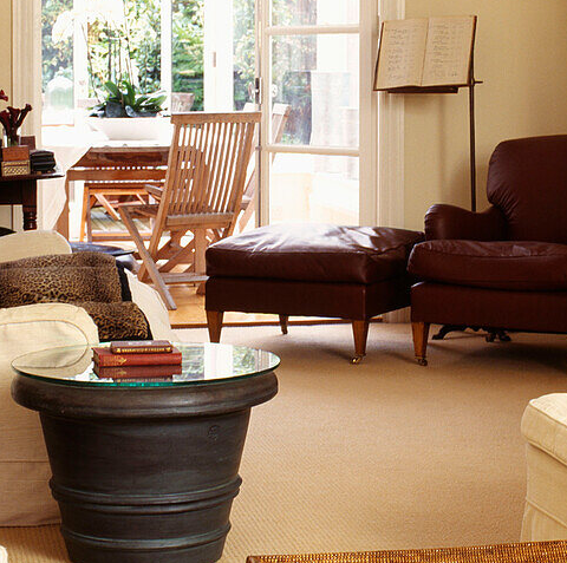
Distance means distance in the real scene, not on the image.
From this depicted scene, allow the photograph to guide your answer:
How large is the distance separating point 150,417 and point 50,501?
69 cm

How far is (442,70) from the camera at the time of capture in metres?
6.37

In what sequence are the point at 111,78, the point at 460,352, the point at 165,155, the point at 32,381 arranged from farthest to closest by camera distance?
the point at 111,78 → the point at 165,155 → the point at 460,352 → the point at 32,381

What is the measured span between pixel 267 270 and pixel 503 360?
3.52ft

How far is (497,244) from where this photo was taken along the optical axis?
227 inches

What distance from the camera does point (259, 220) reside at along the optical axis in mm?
7134

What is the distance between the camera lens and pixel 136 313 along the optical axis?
3.91 m

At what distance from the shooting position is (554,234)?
613 cm

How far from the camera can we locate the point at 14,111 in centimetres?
604

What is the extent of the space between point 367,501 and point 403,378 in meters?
1.65

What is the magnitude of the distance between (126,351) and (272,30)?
12.3 feet

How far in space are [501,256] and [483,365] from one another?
545 millimetres

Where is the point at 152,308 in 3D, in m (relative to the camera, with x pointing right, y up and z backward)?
(-0.39, -0.08, -4.30)

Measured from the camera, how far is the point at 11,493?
3.80 meters

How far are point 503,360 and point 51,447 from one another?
2922 millimetres

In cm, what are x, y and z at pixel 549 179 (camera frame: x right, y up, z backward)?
(117, 45, -618)

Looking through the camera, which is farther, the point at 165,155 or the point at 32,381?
the point at 165,155

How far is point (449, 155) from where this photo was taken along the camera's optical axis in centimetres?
676

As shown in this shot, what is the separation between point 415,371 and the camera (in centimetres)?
575

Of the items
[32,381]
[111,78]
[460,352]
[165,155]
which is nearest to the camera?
[32,381]

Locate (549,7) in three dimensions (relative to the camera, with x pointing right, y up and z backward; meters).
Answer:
(1.29, 1.33, -6.77)

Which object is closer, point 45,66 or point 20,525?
point 20,525

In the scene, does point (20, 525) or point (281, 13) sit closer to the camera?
point (20, 525)
